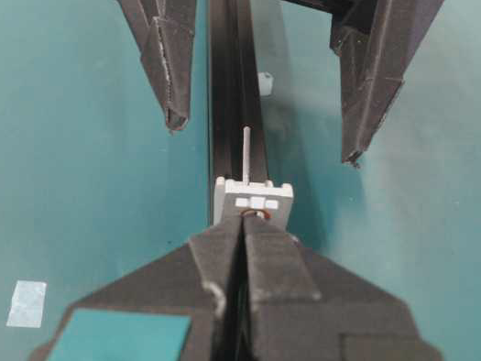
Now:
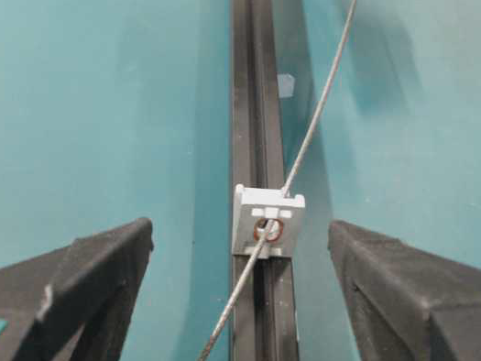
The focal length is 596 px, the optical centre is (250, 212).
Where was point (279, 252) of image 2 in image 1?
hidden
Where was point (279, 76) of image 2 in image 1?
[259, 75]
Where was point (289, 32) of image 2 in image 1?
[267, 31]
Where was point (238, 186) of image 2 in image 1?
[219, 179]
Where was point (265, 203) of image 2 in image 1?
[250, 192]
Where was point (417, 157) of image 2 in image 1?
[399, 156]
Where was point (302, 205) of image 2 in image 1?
[290, 195]
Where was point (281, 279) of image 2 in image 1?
hidden
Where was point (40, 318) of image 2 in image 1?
on the gripper
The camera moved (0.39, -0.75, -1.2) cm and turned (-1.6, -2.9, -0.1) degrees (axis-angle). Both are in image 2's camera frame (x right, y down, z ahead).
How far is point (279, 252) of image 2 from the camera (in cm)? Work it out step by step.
In image 1: hidden, so can't triangulate
Depth by eye ~ 19.6 cm
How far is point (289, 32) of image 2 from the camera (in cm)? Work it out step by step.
In image 1: (267, 31)
Lens distortion: small
With the camera's turn undone = (267, 31) rotated by (1.6, 2.9, 0.1) degrees = (298, 12)
Shift in y = 12 - 32 = -20 px
Pixels from centre = 12 - 212 = -200 px
Depth = (focal length * move down - pixels from centre * move ahead) / shift = (596 * (-0.75) - (-200) * (-1.2)) / (-20) = (-447 - 240) / (-20) = -687 / (-20) = 34.4 cm
